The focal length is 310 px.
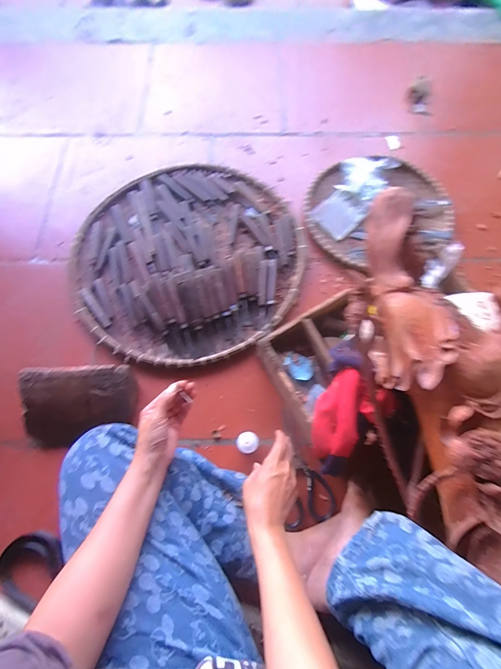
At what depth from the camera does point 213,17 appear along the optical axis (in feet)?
3.39

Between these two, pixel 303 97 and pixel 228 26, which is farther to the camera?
pixel 228 26

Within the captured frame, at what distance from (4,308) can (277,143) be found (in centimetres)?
78.0

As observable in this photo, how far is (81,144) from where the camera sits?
0.83 meters

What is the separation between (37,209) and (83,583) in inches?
31.14

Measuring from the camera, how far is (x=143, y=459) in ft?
1.43

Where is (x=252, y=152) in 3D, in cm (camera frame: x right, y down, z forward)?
(0.6, -48.7, 83.6)

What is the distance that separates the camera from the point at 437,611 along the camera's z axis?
0.29 metres

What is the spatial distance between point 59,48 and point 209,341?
93.5 cm

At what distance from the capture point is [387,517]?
15.96 inches

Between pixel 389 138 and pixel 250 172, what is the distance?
39.2 cm

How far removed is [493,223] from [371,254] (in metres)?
0.56

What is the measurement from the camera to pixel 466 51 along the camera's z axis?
91.6cm

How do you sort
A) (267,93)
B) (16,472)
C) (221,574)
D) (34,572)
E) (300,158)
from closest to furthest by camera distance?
(221,574)
(34,572)
(16,472)
(300,158)
(267,93)

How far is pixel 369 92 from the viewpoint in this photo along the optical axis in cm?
87.3

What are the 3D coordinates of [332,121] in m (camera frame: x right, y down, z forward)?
(0.227, -0.586, 0.860)

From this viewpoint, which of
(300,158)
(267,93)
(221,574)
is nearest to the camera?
(221,574)

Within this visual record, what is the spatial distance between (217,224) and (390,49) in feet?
2.55

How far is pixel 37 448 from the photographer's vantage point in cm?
58.5

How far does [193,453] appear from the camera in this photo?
0.57 m

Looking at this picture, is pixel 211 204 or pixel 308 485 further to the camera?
pixel 211 204

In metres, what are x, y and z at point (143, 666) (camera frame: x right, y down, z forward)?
(-0.119, 0.369, 0.347)

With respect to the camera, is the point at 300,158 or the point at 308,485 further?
the point at 300,158
